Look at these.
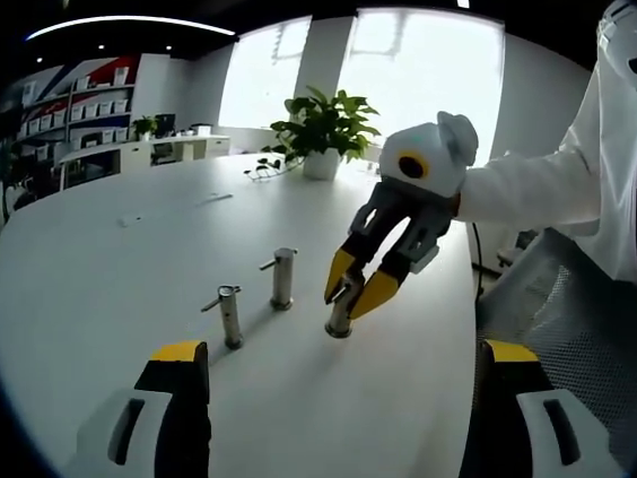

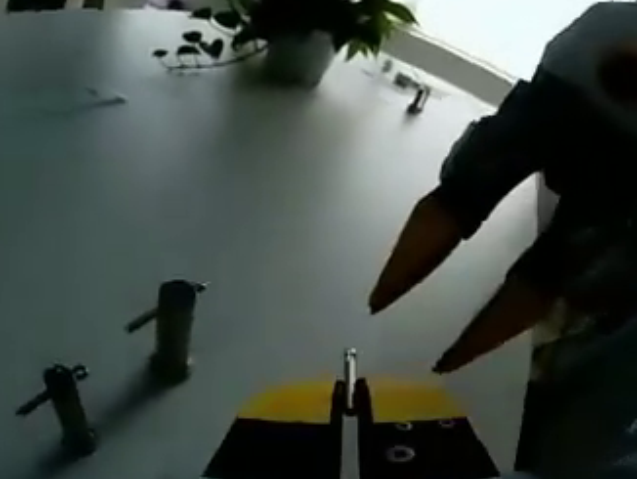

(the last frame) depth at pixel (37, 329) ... 211 millimeters
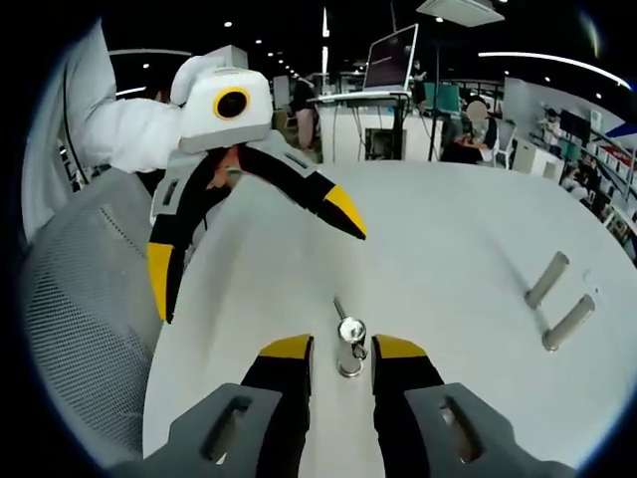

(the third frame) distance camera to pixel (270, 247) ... 243 millimeters
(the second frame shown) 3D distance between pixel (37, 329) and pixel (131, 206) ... 153 millimeters
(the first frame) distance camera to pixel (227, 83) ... 3366 millimeters
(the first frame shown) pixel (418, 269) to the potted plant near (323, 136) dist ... 702 millimeters
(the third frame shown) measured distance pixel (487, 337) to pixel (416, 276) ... 93 millimeters
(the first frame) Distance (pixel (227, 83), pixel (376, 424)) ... 4637 millimeters
